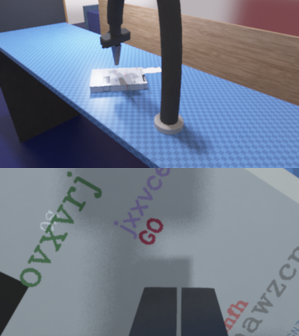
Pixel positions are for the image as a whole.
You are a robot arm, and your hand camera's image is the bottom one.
Query: The book: nearer than 0.05 metres to the end effector's fingertips?
Result: yes
